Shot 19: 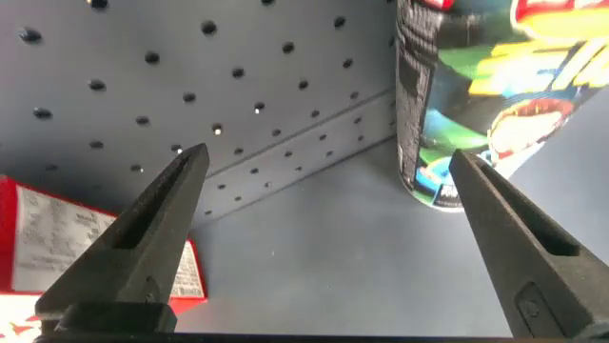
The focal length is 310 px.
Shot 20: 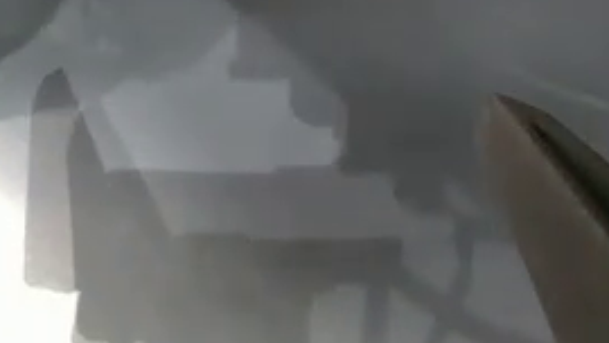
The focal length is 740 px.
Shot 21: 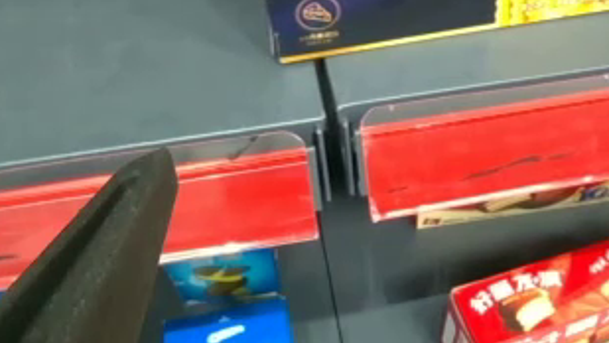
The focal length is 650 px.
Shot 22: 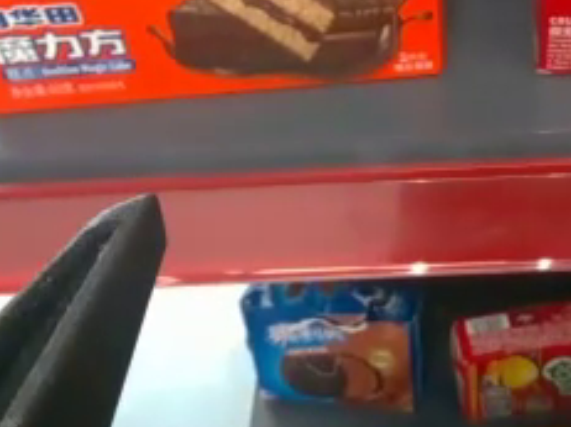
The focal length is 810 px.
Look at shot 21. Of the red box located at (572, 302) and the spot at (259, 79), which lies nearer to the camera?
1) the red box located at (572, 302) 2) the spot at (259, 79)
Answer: 2
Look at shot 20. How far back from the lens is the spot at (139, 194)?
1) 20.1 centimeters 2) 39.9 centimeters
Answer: 1
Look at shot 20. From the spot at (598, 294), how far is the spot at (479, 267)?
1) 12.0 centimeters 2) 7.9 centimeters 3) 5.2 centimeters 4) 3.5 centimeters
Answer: 1
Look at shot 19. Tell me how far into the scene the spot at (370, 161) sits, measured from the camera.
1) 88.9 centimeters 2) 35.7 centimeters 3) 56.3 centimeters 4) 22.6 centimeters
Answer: 4
